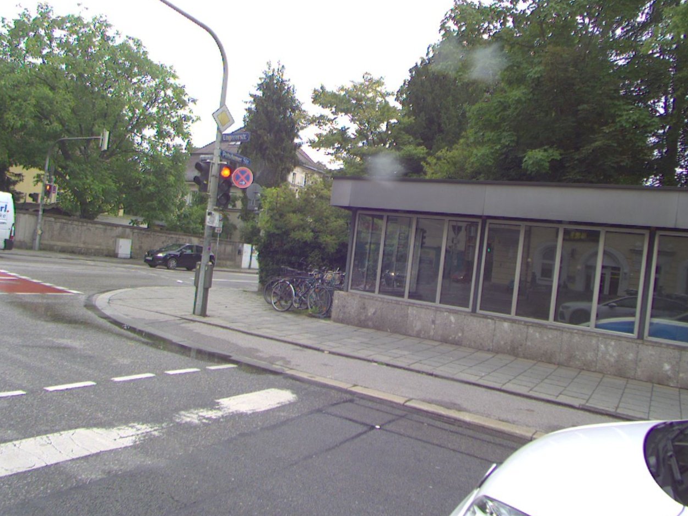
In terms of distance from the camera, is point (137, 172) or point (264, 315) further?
point (137, 172)

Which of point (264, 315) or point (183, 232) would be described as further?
point (183, 232)

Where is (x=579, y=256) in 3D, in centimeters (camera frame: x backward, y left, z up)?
(-1317, -572, 3)

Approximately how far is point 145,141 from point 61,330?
2885 cm

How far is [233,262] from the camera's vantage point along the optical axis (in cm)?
3979

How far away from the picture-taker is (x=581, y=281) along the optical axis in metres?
13.1

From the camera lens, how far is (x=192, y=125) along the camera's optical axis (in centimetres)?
3401

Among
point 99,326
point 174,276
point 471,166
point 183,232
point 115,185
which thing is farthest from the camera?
point 183,232

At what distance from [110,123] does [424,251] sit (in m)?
22.1

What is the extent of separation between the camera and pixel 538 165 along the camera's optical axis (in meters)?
11.2

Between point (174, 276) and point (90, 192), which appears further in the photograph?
point (90, 192)

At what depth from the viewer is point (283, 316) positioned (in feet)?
39.3

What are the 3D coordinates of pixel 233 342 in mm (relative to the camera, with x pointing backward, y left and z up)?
(-8726, 1768, -1314)

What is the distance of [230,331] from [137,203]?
25288 mm

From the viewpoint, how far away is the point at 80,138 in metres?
29.6

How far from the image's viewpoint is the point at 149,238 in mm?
33425

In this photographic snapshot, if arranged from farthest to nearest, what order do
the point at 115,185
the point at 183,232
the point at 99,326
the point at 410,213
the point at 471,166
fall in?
1. the point at 183,232
2. the point at 115,185
3. the point at 471,166
4. the point at 410,213
5. the point at 99,326

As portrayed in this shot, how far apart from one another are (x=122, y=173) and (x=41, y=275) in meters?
18.0

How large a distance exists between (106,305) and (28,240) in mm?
19332

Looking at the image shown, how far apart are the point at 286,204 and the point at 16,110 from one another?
16.0 m

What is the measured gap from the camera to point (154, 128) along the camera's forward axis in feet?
112

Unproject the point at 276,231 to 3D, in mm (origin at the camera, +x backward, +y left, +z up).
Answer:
(-17642, 2206, 839)

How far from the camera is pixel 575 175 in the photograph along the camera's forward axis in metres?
11.2
